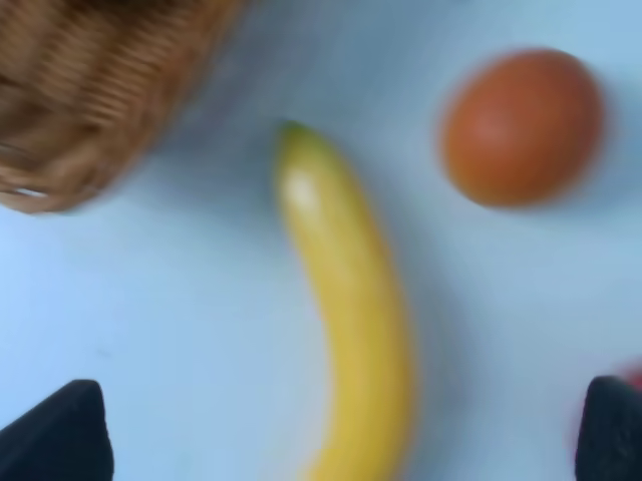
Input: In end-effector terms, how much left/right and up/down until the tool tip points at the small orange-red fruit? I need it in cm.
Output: right: 6.8 / up: 3.0
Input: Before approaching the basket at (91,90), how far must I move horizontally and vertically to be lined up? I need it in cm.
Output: left: 10.5 / up: 3.4
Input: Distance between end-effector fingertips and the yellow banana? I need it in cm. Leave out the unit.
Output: 12.4
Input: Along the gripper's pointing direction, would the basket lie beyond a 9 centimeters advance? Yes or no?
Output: Yes
